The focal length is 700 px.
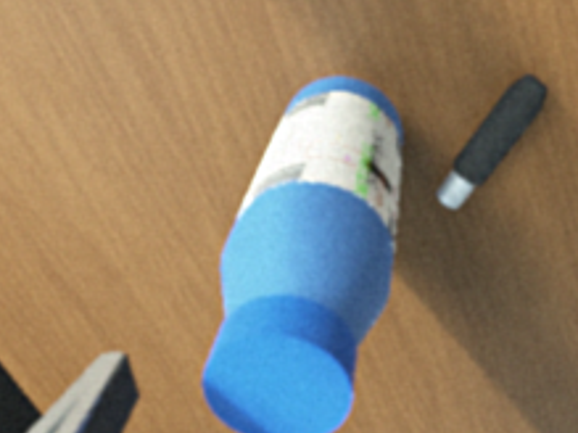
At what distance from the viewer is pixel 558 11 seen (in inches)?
8.55

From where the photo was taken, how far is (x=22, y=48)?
0.850 feet

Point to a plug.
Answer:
[494,138]

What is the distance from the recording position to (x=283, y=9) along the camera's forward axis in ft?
0.77

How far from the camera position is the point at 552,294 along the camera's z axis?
0.27 meters

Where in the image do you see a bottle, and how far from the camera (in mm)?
[307,265], 154 mm

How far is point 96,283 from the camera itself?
1.005ft

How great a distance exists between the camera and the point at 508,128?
0.740 feet
